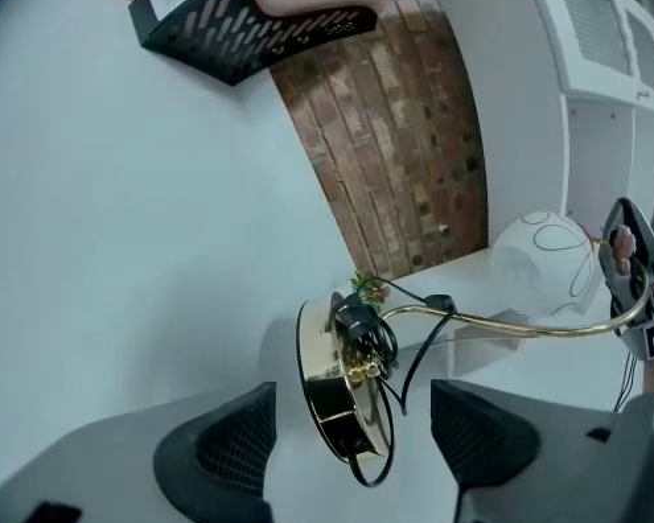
How far away does the spot at (283,309) sit from the point where this was shot (cm)? Format: JSON
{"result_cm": 28.1}
How far is the spot at (477,378) away from the spot at (283,309) (cm)? Format: JSON
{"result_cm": 61.4}
In terms of distance to the camera, which is greater: the spot at (406,349) or the spot at (473,209)? Format: JSON
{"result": "spot at (473,209)"}
Looking at this photo, what's the depth of the spot at (274,219) (cm)? Format: JSON
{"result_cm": 35.9}
